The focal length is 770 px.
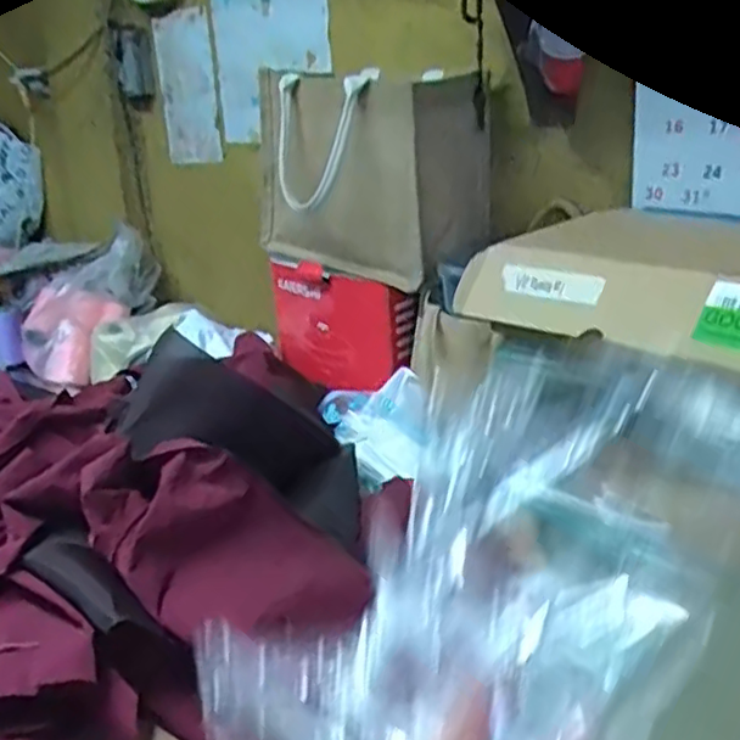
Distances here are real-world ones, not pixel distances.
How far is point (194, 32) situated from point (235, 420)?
964 mm

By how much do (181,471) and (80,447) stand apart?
9.3 cm

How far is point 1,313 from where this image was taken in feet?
4.926

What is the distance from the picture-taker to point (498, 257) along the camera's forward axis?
2.214ft

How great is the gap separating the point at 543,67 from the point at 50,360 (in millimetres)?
1064

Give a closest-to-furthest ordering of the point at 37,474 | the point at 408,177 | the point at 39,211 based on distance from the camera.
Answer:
the point at 37,474 → the point at 408,177 → the point at 39,211

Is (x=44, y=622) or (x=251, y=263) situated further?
(x=251, y=263)

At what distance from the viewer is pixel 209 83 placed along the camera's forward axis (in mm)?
1401

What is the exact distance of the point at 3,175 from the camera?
206.1 cm

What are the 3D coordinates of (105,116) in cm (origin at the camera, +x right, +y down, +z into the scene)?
(-55.4, -53.1, 161.4)

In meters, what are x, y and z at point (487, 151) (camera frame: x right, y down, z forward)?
(0.144, -0.268, 0.947)

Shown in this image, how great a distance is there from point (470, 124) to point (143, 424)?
51.9 centimetres

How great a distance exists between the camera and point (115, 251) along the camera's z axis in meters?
1.517

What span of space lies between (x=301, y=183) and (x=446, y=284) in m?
0.271

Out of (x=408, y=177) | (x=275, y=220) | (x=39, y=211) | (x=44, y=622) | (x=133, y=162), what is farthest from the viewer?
(x=39, y=211)

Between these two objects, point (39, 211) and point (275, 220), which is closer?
point (275, 220)

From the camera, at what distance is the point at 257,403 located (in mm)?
742

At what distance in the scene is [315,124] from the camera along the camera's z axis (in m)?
1.007

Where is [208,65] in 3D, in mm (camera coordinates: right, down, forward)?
(-291, -551, 1393)

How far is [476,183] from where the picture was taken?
95.0 centimetres

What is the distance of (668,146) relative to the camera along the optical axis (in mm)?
764

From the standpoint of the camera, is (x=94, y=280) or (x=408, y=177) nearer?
(x=408, y=177)

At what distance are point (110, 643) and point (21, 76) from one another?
174.1 cm
